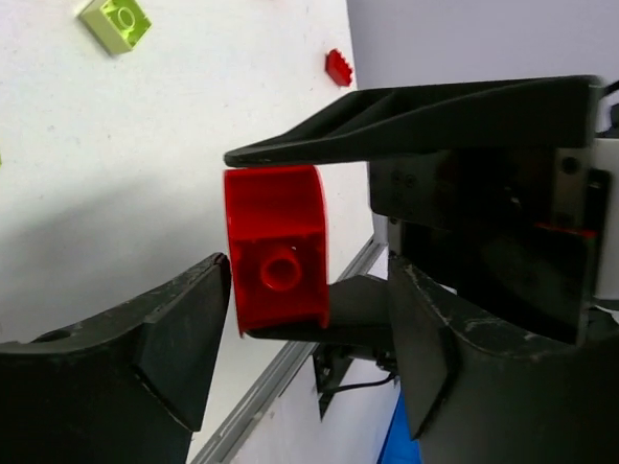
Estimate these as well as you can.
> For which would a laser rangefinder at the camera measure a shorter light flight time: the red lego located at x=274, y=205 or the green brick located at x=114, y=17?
the red lego
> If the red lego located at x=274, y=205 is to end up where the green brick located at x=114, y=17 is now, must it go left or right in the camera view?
left
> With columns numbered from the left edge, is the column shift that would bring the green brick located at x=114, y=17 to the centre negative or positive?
positive
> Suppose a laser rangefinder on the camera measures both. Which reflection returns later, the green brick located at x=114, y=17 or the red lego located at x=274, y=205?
the green brick
